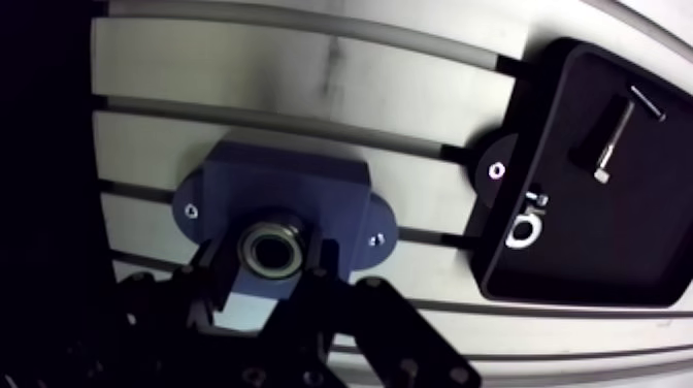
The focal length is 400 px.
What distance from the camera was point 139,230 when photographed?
0.213 m

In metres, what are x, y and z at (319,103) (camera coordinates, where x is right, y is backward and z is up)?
(-0.011, -0.178, 0.046)

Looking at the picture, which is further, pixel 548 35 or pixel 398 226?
pixel 398 226

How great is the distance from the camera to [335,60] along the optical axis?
0.168 metres

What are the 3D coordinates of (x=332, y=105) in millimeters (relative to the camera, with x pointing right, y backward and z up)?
(-5, -179, 46)

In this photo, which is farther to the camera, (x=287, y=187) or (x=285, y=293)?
(x=285, y=293)

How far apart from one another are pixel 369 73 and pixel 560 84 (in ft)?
0.286

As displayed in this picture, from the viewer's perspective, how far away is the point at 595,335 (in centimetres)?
26.6

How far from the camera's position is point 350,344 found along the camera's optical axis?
0.257 m

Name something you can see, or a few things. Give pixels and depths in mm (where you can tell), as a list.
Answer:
- bolt (614, 139): 168 mm
- black tray (619, 238): 213 mm
- small metal ring (524, 230)

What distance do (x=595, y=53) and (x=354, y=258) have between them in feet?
0.500

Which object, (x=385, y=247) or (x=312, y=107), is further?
(x=385, y=247)

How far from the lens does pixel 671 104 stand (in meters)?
0.167

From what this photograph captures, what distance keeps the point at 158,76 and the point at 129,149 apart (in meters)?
0.044

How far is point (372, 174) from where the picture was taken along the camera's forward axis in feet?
0.648

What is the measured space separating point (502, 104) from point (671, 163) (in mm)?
133

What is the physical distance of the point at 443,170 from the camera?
196 millimetres

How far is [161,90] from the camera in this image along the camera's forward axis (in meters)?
0.173
